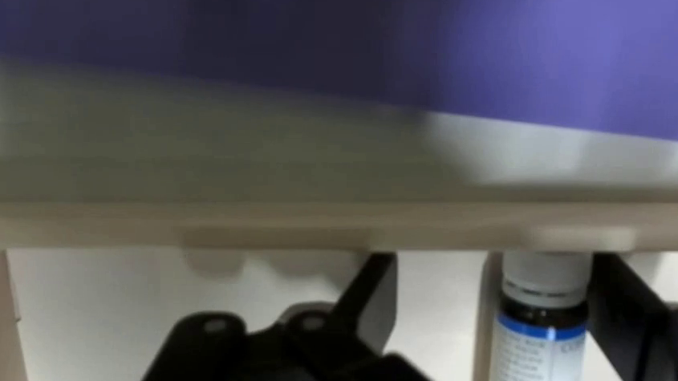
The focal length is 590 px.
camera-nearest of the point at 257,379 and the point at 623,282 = the point at 257,379
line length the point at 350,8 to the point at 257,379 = 8 cm
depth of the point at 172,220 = 14 cm
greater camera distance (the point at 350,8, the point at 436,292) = the point at 436,292
